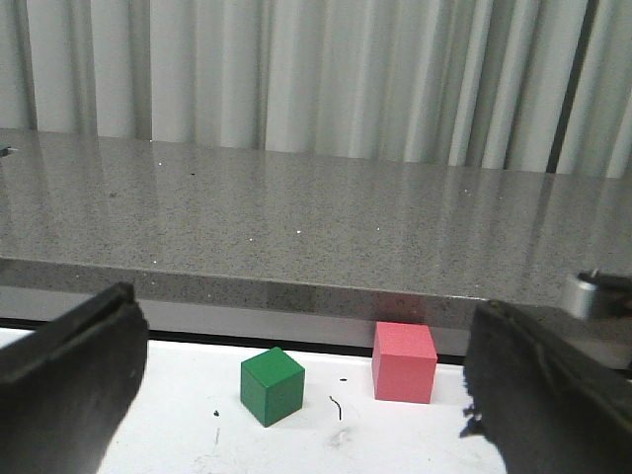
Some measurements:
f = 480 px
Which is farther away in this picture, the spot at (161, 50) or the spot at (91, 292)?
=> the spot at (161, 50)
Estimate the camera's range to the spot at (285, 122).
=> 115.8 centimetres
what depth is the spot at (235, 77) at
=> 113.2 centimetres
Depth reading at the spot at (557, 59)?
=> 108.4 centimetres
